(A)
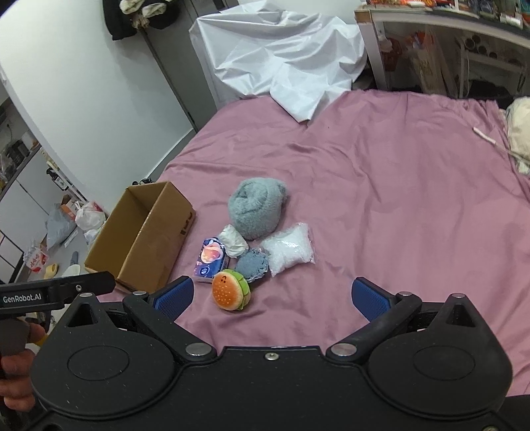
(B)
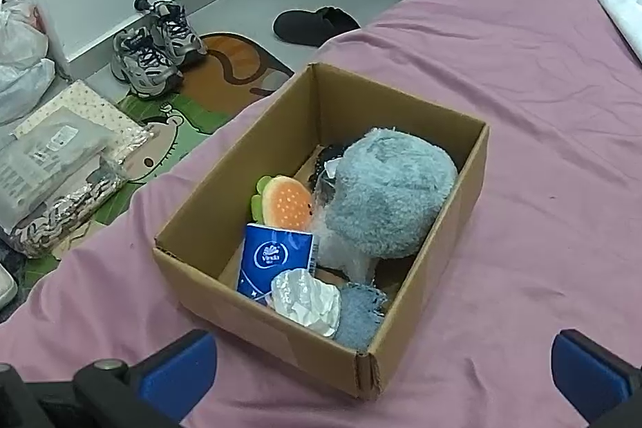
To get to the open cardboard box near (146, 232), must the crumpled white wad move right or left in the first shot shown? left
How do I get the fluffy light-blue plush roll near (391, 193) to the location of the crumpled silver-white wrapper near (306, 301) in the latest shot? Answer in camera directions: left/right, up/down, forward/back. left by 0.050 meters / down by 0.064 meters / back by 0.004 meters
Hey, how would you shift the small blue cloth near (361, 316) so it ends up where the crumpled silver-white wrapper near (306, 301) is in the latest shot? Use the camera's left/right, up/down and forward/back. left by 0.031 meters / up by 0.014 meters / back by 0.025 meters
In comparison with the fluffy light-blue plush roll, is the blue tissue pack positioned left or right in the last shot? left
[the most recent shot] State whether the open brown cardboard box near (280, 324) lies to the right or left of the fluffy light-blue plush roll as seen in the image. left
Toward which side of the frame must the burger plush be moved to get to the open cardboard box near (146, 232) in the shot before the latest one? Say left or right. left
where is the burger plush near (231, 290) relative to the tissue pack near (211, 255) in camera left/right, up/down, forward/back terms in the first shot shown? right by 0.042 meters / down by 0.029 meters / back by 0.078 meters
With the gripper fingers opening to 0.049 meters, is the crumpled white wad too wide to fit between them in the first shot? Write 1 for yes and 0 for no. 0
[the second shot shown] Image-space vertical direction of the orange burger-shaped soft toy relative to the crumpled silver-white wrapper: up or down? up
